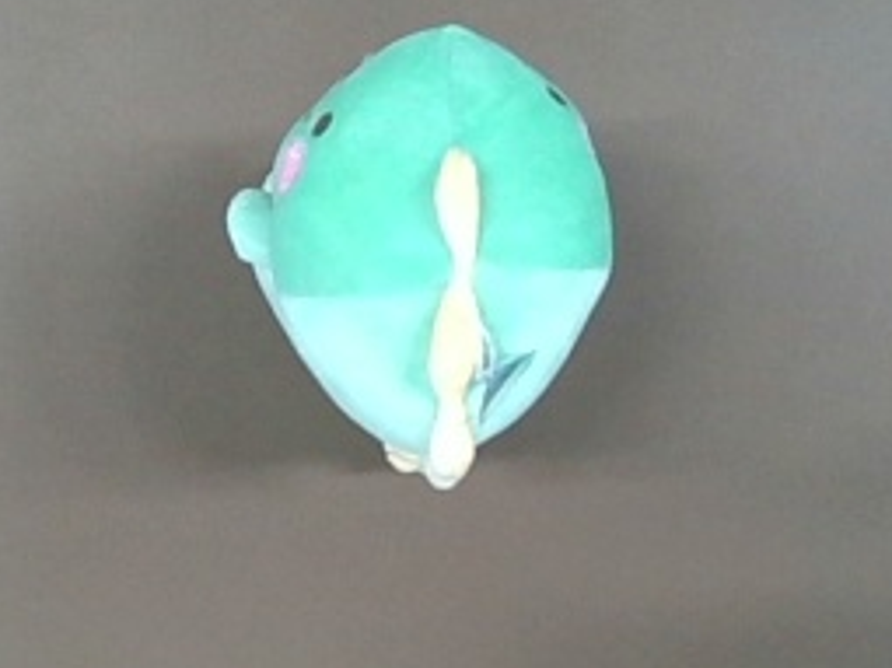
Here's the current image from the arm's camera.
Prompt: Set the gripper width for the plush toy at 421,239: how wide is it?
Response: 0.111 metres

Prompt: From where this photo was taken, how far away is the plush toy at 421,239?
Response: 0.372 metres

